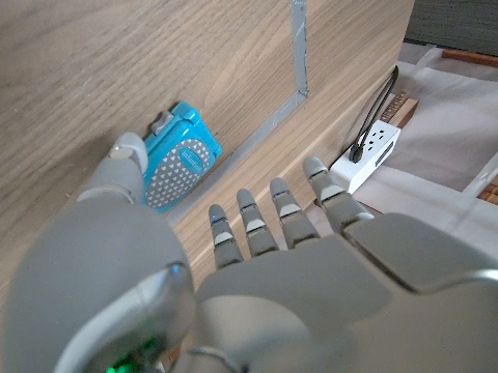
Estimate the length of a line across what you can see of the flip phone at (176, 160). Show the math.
Actual size ≈ 5.1 cm
Opposite edges: (148, 136), (198, 180)
Size in pixels = sqrt((198 - 148)^2 + (180 - 136)^2) = 67 px
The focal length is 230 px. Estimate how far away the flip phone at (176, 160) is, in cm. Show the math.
Depth = focal length * actual size / size in pixels = 230 * 5.1 / 67 = 17.5 cm
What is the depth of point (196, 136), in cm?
17.5
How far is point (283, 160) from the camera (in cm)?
32.4
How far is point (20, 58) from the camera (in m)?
0.12
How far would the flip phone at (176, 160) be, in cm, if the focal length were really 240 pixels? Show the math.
Depth = focal length * actual size / size in pixels = 240 * 5.1 / 67 = 18.3 cm
